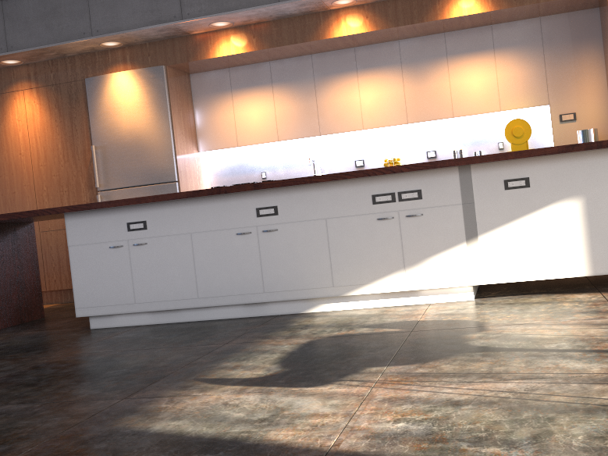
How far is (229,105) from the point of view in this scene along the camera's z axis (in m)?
7.86

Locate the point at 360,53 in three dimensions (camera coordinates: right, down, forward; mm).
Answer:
(612, -1879, 7392)

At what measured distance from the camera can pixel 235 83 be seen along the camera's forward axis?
7826mm

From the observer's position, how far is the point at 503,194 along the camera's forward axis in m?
4.49

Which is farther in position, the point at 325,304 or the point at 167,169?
the point at 167,169

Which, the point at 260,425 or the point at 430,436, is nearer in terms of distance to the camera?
the point at 430,436

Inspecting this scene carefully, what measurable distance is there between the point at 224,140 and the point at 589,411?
625cm

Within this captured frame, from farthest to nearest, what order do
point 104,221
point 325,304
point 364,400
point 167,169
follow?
point 167,169 > point 104,221 > point 325,304 > point 364,400

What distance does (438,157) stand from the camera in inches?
293

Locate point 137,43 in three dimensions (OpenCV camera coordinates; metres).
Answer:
(-1.77, -1.98, 7.50)

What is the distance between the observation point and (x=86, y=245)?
213 inches

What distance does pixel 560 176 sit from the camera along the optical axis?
438 centimetres

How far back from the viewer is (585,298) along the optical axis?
4163 millimetres

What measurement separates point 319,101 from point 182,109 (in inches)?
59.9

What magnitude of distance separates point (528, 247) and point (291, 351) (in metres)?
1.82

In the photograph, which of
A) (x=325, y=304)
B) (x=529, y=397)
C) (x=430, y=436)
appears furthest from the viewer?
(x=325, y=304)

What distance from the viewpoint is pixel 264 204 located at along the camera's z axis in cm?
497

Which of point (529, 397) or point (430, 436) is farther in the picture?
point (529, 397)

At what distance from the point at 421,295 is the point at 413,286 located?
99 mm

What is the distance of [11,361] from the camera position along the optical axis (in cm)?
443

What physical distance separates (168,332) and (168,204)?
96 centimetres

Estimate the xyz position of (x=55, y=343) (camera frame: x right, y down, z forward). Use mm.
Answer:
(-1734, 803, 4973)

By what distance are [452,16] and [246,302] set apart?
3.52 meters
